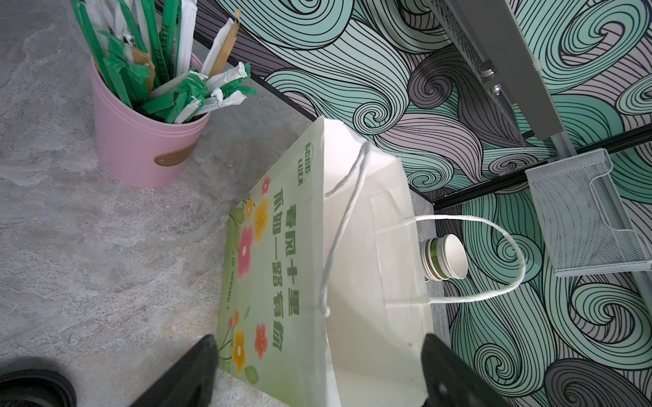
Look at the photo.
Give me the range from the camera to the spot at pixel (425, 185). 89.1 centimeters
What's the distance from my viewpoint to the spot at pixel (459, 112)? 62.1 centimeters
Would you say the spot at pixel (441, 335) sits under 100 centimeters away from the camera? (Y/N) Y
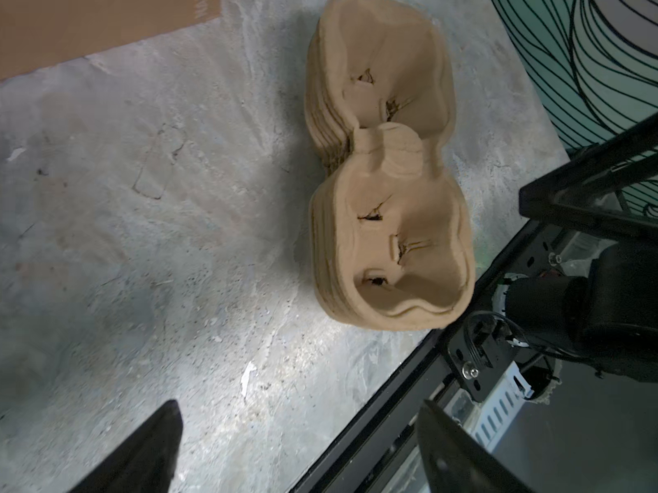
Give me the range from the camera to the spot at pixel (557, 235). 38.7 centimeters
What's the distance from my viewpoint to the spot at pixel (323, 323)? 23.1 centimeters
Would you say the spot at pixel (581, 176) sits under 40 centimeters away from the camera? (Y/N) Y
